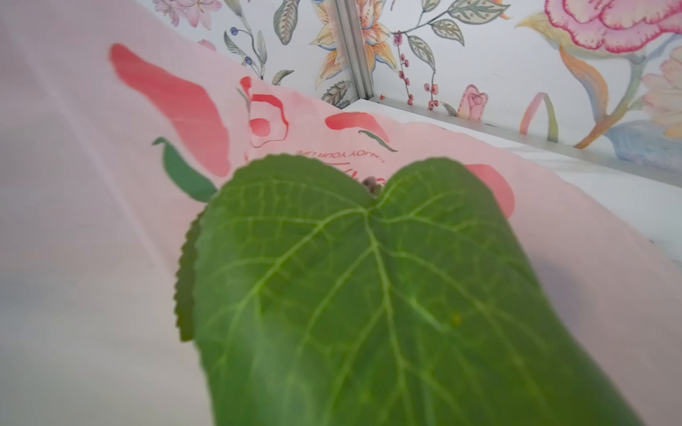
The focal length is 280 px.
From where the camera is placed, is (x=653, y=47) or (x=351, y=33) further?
(x=351, y=33)

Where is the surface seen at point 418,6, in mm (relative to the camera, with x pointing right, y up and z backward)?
(124, 310, -434)

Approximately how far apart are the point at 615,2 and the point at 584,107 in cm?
10.0

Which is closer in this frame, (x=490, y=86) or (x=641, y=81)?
(x=641, y=81)

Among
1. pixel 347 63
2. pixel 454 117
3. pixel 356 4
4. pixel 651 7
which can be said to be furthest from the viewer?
pixel 347 63

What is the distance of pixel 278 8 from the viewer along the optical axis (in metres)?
0.51

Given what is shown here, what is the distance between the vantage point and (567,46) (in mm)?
306

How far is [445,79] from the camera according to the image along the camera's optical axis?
1.519 feet

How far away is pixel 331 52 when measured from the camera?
587 mm

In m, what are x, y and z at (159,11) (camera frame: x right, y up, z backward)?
(-0.278, 0.291, -0.426)

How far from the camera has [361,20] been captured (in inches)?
21.70

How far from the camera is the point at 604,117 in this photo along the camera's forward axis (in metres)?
0.31

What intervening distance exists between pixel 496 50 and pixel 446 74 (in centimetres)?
9.3

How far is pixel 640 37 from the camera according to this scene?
10.12 inches

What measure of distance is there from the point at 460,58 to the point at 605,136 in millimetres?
214

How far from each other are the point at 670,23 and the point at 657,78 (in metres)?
0.04

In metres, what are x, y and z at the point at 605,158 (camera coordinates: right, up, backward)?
(0.311, 0.060, -0.319)

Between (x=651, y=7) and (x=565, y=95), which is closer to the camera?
(x=651, y=7)

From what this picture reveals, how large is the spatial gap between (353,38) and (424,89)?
191 millimetres

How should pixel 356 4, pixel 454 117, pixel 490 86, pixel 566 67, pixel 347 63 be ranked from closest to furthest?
pixel 566 67
pixel 490 86
pixel 454 117
pixel 356 4
pixel 347 63

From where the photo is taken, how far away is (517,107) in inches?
15.20

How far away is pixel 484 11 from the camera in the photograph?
35.8 cm

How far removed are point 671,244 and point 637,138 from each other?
5.48 inches
